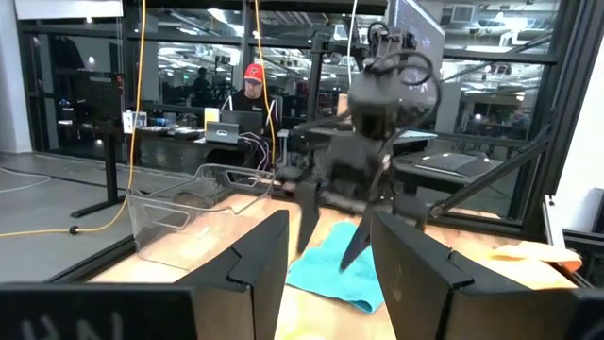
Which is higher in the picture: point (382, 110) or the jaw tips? point (382, 110)
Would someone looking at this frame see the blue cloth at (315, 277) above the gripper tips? no
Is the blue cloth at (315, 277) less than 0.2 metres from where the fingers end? no
